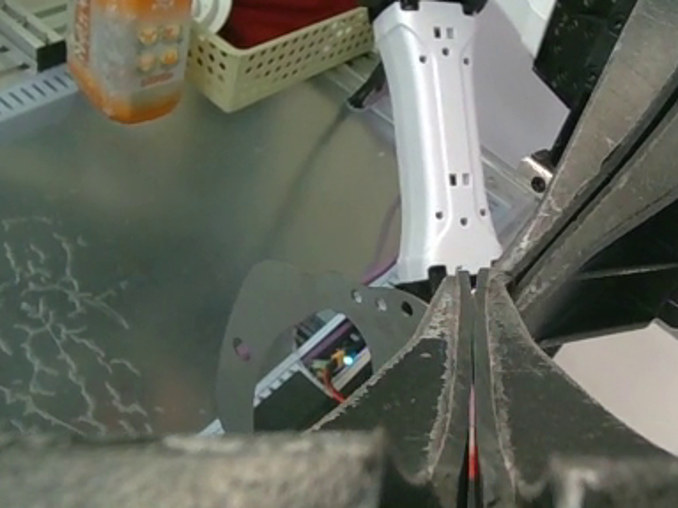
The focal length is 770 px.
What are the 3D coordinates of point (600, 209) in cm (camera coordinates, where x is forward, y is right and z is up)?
(18.9, 6.8, 1.1)

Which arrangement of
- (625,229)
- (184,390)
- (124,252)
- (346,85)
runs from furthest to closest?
(346,85), (124,252), (184,390), (625,229)

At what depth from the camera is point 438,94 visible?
0.514 metres

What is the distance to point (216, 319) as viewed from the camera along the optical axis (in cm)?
63.4

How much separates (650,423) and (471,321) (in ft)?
2.031

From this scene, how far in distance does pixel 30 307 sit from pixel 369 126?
380 mm

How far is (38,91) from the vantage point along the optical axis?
2.451ft

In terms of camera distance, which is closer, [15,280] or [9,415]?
[9,415]

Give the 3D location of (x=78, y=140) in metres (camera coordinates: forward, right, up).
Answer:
(0.722, -0.225, 0.102)

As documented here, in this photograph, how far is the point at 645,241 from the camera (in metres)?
0.209

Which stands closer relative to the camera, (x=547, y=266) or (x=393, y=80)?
(x=547, y=266)

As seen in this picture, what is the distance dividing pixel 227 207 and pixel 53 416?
0.232 m

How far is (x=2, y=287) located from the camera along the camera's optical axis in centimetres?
61.4

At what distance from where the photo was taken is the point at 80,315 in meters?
0.612

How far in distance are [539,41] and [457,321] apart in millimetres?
286

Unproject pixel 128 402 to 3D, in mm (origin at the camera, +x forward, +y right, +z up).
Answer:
(576, -143, -103)

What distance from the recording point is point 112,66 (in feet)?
2.266

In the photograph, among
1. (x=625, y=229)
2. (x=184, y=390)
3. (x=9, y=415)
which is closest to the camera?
(x=625, y=229)

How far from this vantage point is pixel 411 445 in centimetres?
7.4

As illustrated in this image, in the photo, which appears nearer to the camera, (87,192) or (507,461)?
(507,461)

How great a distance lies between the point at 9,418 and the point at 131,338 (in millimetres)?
93

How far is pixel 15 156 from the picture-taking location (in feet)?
2.285
